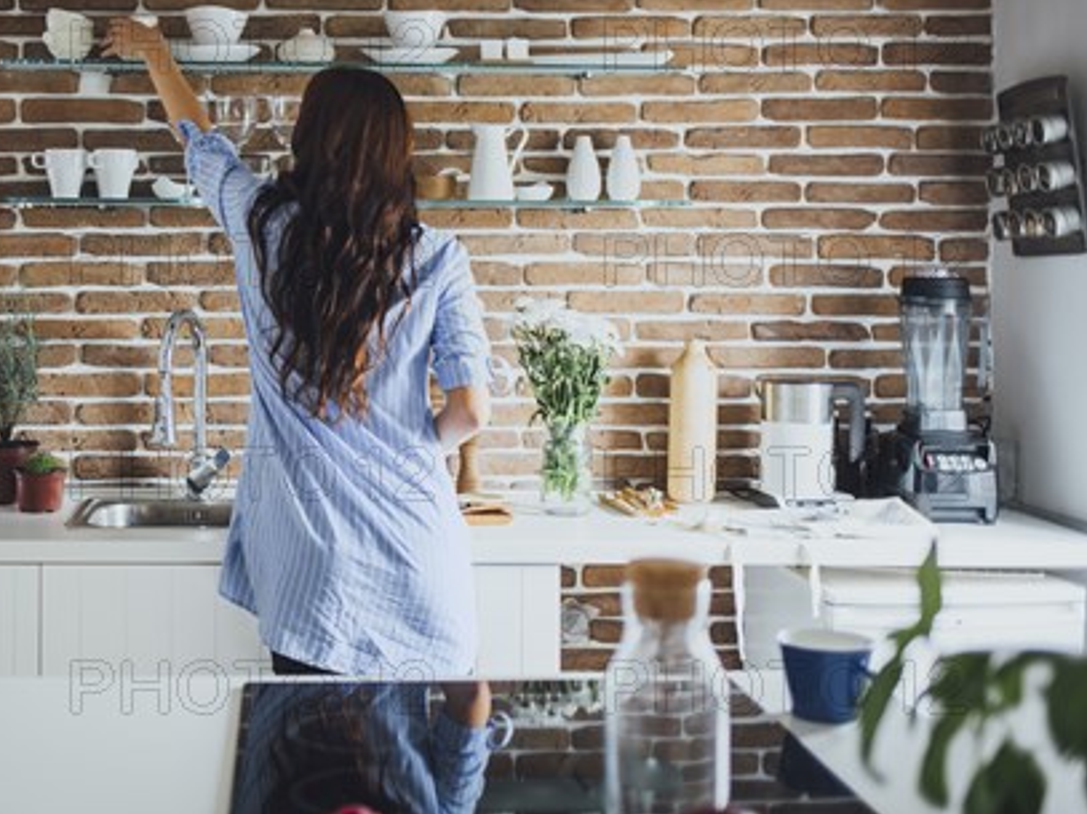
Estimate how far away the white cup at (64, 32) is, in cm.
351.4
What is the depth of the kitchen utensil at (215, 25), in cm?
347.7
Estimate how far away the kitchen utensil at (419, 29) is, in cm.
353.0
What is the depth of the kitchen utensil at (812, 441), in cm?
338.7
